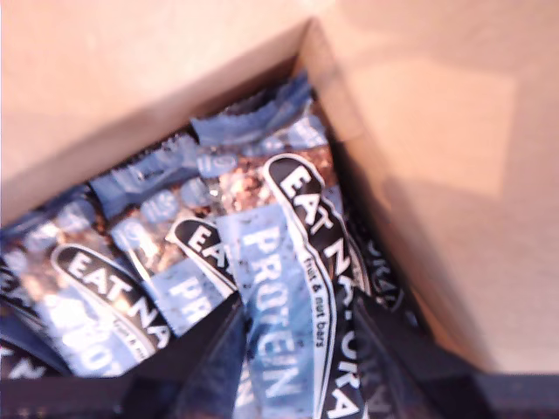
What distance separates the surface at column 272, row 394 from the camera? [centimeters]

about 11.7 centimeters

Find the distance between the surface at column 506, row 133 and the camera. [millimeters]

about 73 millimeters

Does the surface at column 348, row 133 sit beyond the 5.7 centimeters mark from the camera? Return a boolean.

true

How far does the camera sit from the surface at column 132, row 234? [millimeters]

about 143 millimeters

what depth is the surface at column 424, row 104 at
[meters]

about 0.080 meters

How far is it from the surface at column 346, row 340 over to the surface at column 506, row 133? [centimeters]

about 7.1 centimeters

